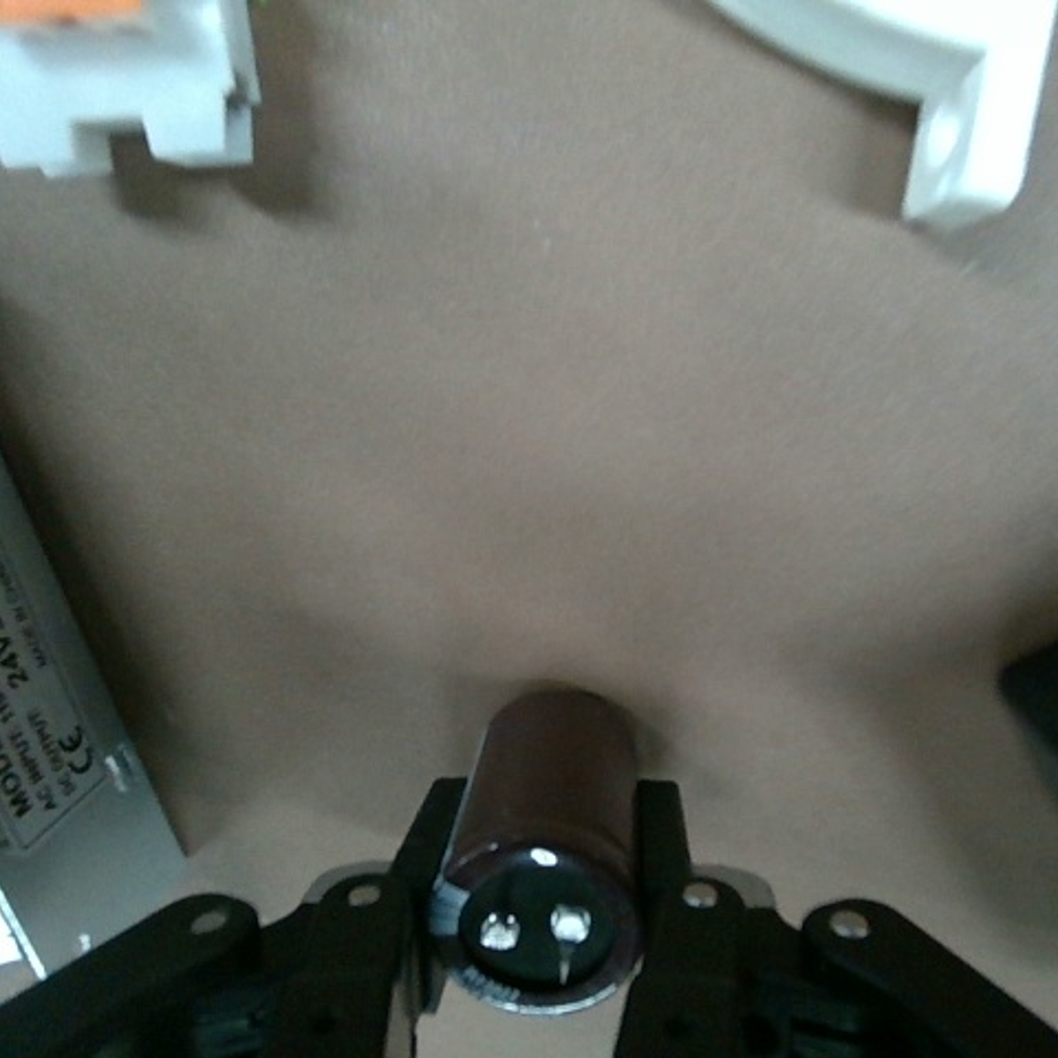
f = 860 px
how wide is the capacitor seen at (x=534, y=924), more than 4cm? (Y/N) N.
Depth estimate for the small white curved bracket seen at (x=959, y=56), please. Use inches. Roughly 4.2in.
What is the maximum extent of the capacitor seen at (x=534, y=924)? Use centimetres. Roughly 5.0cm.
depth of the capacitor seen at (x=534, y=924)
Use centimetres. Roughly 11.9cm.
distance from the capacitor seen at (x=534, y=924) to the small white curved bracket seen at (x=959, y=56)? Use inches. Roughly 5.0in.
